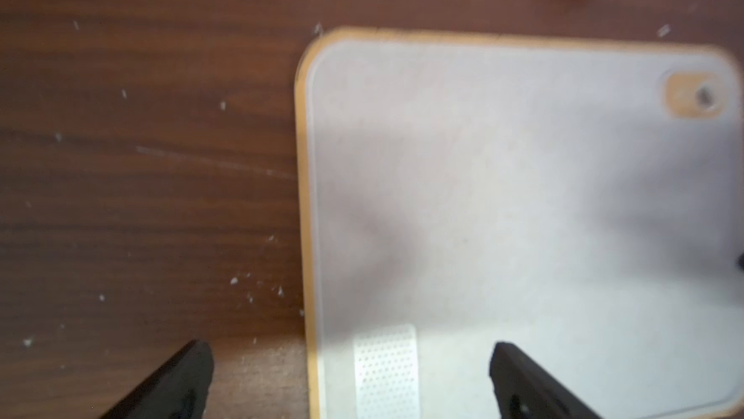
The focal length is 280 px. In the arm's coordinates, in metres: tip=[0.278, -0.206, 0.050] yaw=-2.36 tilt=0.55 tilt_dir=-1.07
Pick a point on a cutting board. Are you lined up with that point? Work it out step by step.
Cutting board: pixel (525, 203)
Spot straight below the gripper: (337, 303)
Error right in the picture ≈ 0.095 m
Error up in the picture ≈ 0.042 m
Picture right, in the arm's axes = (cos(yaw), sin(yaw)) = (cos(-2.36), sin(-2.36)) = (-0.710, -0.704)
Picture up, in the arm's axes = (-sin(yaw), cos(yaw)) = (0.704, -0.710)
Move = error right × picture right + error up × picture up = 0.095 × (-0.710, -0.704) + 0.042 × (0.704, -0.710) = (-0.038, -0.097) m
New position = tip + move = (0.278, -0.206) + (-0.038, -0.097) = (0.240, -0.303) m
Distance to move = √((-0.038)² + (-0.097)²) = 0.104 m
Lined up (within 0.02 m)? 0.104 ≥ 0.02, so no
